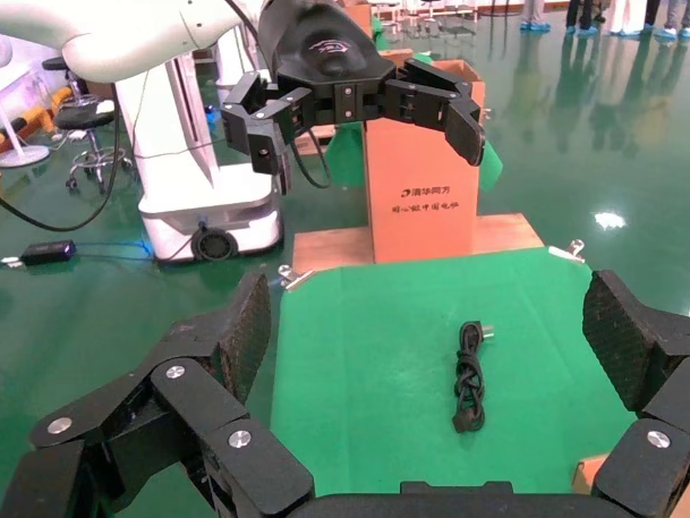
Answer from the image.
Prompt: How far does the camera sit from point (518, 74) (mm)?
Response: 3572 mm

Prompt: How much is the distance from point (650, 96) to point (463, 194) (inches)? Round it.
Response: 90 in

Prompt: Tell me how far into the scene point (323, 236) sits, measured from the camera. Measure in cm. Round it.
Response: 206 cm

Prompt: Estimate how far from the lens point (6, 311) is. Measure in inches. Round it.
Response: 77 in

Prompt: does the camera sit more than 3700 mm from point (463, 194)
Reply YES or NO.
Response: NO

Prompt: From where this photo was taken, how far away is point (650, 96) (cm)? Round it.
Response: 298 cm

